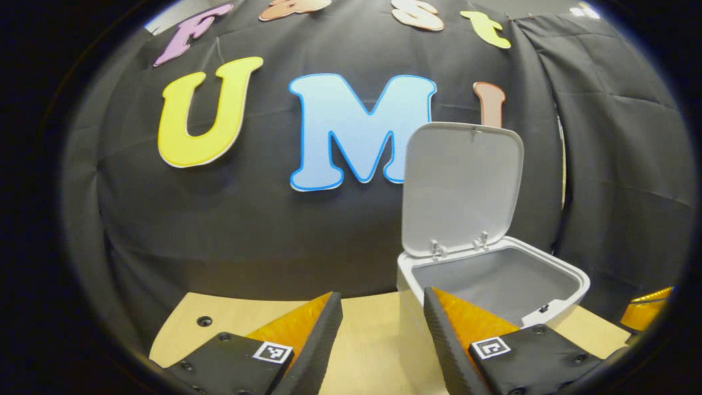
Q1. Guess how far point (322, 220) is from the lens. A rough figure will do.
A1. approx. 51cm

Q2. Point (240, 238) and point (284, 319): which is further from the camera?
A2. point (240, 238)

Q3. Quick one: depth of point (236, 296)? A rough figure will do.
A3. approx. 52cm

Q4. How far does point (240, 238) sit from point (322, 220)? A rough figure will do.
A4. approx. 22cm

